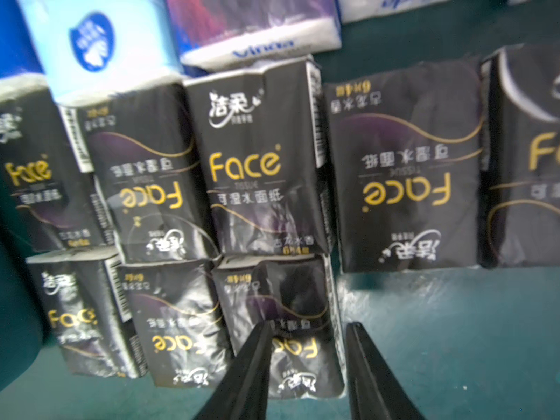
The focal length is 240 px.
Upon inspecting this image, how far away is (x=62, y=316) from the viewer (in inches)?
4.88

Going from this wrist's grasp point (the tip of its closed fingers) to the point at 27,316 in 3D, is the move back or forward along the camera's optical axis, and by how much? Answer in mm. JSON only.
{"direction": "forward", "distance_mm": 60}

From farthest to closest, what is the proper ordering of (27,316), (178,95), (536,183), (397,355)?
(27,316) → (397,355) → (178,95) → (536,183)

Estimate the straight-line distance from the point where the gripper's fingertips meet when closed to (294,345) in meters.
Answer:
0.005

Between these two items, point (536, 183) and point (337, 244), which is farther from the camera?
point (337, 244)

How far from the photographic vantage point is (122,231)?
103 millimetres

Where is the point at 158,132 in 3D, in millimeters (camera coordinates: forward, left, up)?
(87, 43, 26)

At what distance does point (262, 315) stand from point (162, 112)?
8.2cm

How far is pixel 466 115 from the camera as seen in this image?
0.065 m

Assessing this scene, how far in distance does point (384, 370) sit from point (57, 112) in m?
0.144

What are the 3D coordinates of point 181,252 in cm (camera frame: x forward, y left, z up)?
(9.9, 4.0, -1.6)

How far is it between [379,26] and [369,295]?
104mm

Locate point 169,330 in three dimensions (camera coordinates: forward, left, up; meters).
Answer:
(0.112, 0.050, -0.051)

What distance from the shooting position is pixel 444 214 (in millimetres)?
71

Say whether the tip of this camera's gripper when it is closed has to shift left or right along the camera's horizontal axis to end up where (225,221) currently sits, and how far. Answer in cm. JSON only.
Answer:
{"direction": "left", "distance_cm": 2.8}

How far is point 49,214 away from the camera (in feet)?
0.360

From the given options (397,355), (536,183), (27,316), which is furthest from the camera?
(27,316)

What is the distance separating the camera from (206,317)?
4.25 inches

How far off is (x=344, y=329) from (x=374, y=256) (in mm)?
55

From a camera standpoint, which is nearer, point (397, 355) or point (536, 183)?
point (536, 183)

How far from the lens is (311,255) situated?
3.49 inches

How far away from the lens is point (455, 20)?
0.248 ft

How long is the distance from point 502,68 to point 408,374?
12.6 cm

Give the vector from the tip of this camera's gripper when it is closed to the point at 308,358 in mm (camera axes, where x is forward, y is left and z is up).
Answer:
(4, -4, -9)

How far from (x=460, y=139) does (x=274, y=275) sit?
3.01 inches

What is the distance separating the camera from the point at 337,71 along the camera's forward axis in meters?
0.090

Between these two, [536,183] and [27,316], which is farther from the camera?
[27,316]
